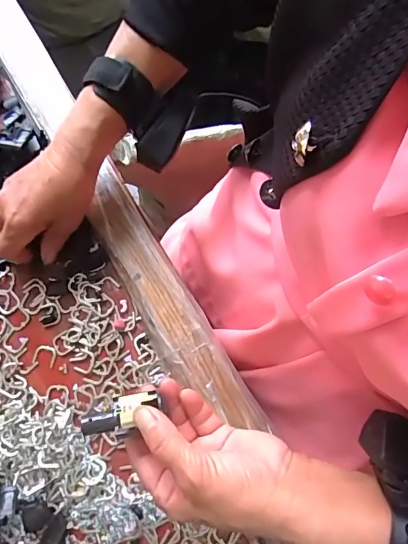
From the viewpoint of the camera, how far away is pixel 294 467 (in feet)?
0.857

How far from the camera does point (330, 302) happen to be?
0.208 metres

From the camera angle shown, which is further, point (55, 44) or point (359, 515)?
point (55, 44)

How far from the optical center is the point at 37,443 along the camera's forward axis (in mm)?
349

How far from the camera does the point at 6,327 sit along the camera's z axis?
0.384 metres

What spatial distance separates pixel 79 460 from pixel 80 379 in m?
0.063

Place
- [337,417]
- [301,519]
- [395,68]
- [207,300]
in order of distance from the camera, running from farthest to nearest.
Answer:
1. [207,300]
2. [337,417]
3. [301,519]
4. [395,68]

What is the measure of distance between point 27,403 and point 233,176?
11.06 inches

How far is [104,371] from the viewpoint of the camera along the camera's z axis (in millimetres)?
369

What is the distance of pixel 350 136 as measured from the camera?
7.23 inches

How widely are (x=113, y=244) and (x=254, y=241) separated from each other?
5.01 inches

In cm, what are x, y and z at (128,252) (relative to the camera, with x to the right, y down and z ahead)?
(-6.6, -1.7, 38.2)

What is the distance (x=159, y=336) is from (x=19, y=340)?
0.125 metres

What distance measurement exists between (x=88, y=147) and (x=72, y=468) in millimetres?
252

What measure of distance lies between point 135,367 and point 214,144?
0.352m

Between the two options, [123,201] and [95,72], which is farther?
[123,201]

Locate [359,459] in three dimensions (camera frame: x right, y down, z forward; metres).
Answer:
(0.119, 0.144, 0.333)

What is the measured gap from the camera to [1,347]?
0.378m

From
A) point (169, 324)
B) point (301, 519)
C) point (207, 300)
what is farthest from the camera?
point (207, 300)

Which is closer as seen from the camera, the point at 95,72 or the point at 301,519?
the point at 301,519

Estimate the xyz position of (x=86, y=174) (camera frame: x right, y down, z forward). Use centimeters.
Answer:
(-9.3, -7.7, 34.3)

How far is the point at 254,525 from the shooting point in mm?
239

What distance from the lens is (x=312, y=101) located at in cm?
20.9
